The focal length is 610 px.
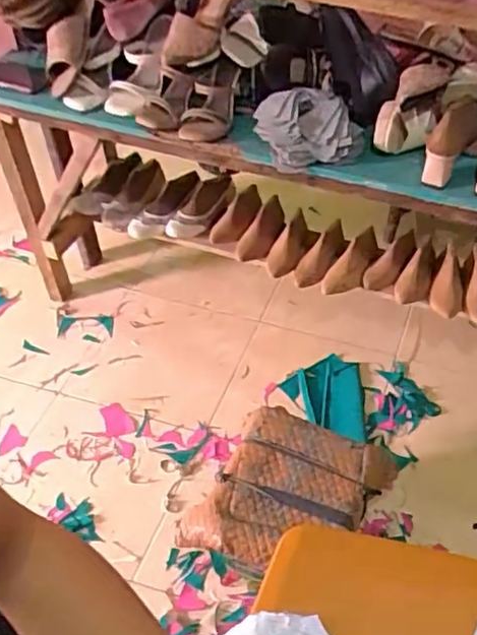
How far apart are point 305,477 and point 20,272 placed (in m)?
1.274

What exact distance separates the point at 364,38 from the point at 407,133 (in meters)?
0.177

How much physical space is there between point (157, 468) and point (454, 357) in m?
0.885

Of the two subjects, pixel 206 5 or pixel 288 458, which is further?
pixel 206 5

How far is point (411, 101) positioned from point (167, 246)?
1.012 metres

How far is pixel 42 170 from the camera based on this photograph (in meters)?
1.677

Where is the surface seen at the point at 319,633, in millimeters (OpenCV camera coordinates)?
(72, 288, 515)

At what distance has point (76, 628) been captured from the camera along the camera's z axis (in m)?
0.367

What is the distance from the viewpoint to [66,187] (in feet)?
5.511

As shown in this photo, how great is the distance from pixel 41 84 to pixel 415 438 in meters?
1.162

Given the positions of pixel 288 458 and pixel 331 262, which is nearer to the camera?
pixel 288 458

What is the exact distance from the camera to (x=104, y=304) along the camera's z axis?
194.5cm

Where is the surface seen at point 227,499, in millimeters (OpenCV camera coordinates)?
(-22, 339, 1113)

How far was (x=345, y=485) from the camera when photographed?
3.637ft

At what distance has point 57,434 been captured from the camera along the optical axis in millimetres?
1604

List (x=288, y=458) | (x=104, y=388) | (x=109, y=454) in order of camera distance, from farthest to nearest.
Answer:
(x=104, y=388), (x=109, y=454), (x=288, y=458)

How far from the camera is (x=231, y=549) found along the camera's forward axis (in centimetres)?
104.3

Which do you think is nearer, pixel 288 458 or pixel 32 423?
pixel 288 458

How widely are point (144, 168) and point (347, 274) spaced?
0.630 m

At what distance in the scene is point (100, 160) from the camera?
6.247 ft

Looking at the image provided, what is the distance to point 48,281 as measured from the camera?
191.5 centimetres

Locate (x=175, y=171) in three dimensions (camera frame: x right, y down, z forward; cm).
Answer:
(-15.8, -37.6, 178.8)

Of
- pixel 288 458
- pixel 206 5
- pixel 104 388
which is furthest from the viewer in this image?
pixel 104 388
